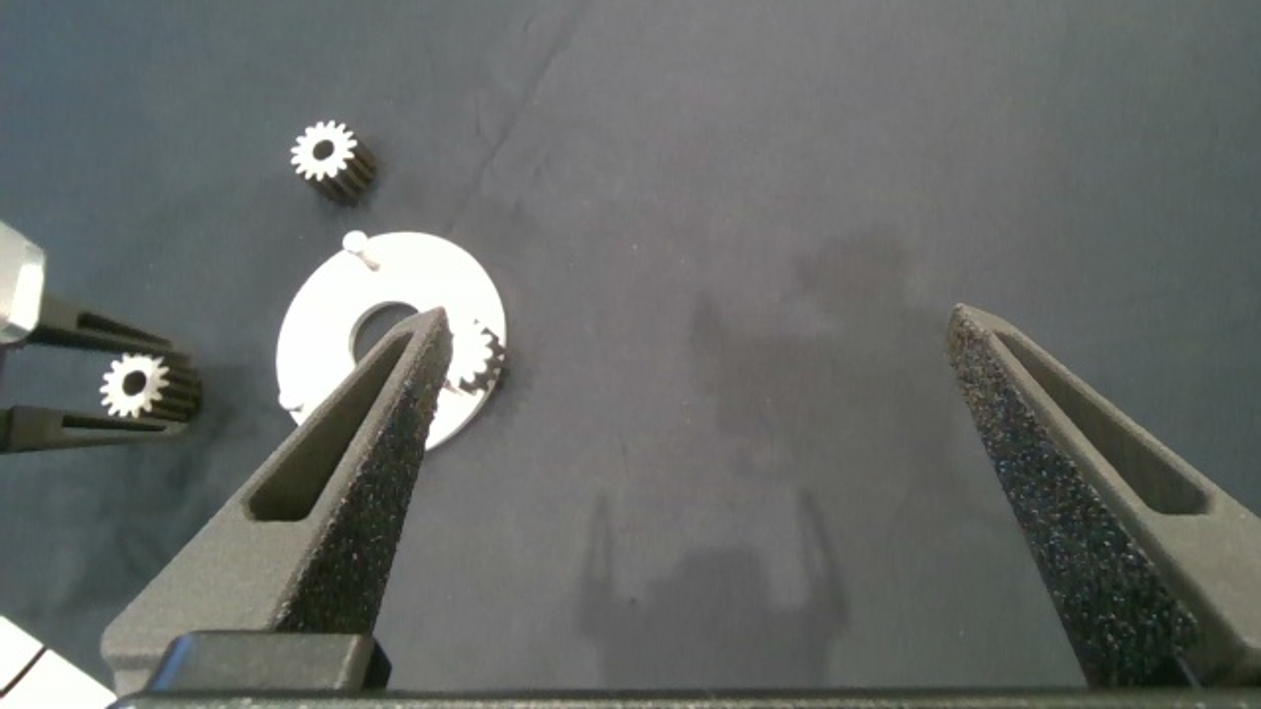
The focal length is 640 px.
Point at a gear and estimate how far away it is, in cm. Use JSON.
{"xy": [335, 164], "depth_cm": 39.7}
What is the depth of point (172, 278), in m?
0.417
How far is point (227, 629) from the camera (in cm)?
6.5
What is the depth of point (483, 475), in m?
0.358
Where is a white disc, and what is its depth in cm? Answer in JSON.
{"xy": [404, 266], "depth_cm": 38.8}
